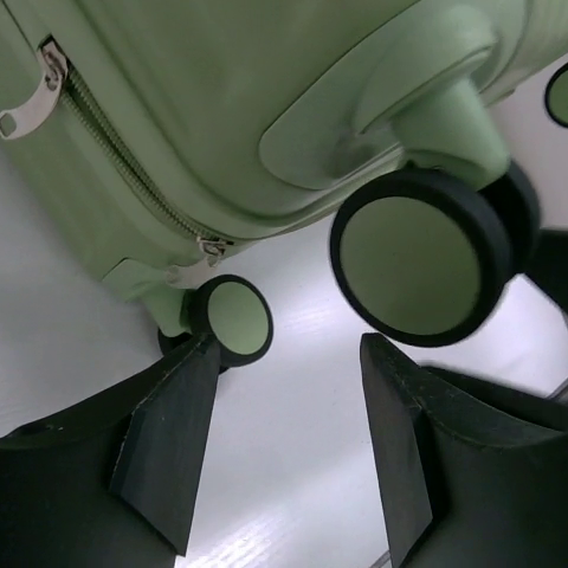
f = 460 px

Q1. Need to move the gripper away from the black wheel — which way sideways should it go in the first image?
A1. left

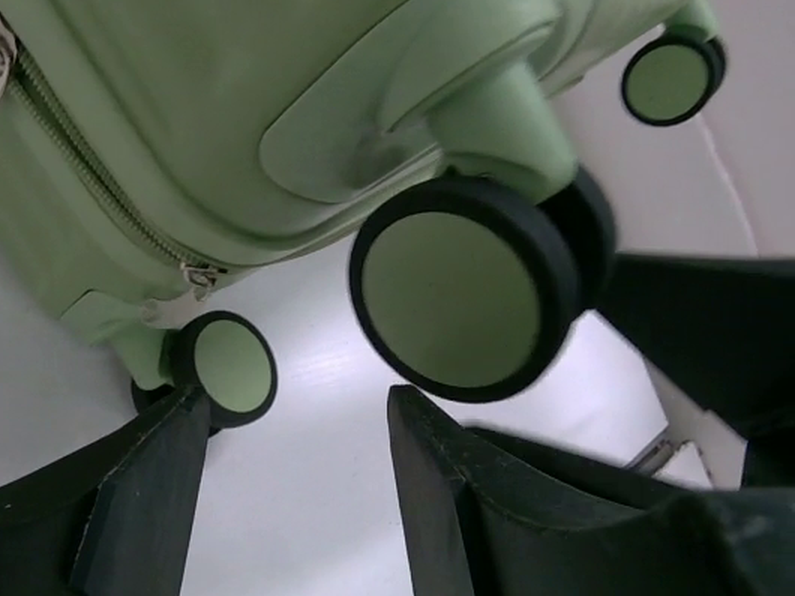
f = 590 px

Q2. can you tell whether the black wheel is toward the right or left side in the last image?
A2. right

